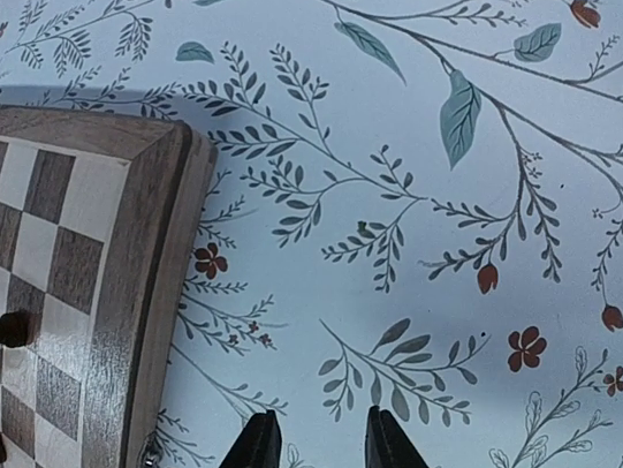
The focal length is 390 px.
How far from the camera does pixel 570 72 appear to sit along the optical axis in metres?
0.130

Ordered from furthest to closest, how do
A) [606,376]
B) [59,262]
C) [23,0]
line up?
[23,0]
[59,262]
[606,376]

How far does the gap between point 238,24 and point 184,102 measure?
0.044 m

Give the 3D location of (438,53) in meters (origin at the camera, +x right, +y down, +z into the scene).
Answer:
(0.051, -0.073, 0.142)

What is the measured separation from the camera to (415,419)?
13.3 centimetres

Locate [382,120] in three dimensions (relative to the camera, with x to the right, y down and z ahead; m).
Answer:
(0.027, -0.044, 0.145)

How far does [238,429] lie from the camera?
0.146 meters

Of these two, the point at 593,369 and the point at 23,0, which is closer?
the point at 593,369

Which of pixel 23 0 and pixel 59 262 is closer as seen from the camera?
pixel 59 262

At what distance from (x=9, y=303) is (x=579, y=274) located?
249 millimetres

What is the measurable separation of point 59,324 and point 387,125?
0.521 feet

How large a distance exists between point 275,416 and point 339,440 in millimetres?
27

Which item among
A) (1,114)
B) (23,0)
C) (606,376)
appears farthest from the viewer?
(23,0)

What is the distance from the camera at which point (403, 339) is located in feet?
0.448

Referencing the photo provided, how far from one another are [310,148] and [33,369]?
0.161 m

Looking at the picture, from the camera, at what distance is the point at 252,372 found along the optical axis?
0.147 meters

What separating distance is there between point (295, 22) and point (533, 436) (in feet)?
0.653

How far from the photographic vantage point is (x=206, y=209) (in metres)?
0.157

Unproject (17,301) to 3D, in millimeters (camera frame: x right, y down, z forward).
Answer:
(-139, 32, 148)

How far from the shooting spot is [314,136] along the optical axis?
0.493ft

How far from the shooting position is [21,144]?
15.7 cm

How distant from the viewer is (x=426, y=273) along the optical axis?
0.449 ft
